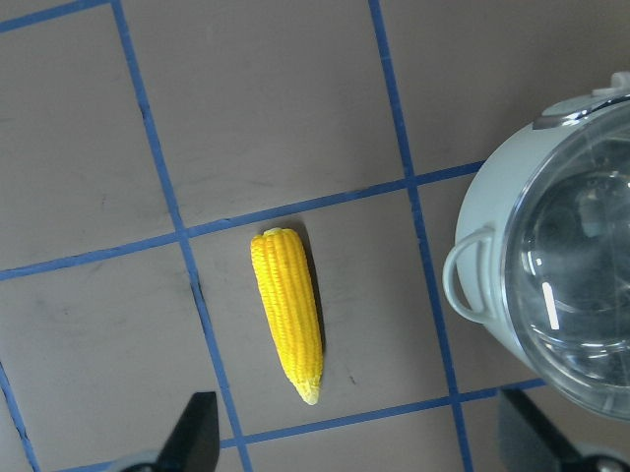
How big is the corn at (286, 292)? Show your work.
Physical span ≈ 18.6 cm
Opposite edges: (271, 229), (314, 403)
Apparent span = √((314 − 271)² + (403 − 229)²) = 179 px
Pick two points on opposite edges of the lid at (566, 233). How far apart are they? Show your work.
Physical span ≈ 18.8 cm
Opposite edges: (566, 140), (566, 393)
Apparent span = 393 − 140 = 253 px
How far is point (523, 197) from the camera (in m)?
0.32
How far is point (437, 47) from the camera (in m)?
0.43
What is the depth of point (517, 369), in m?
0.48
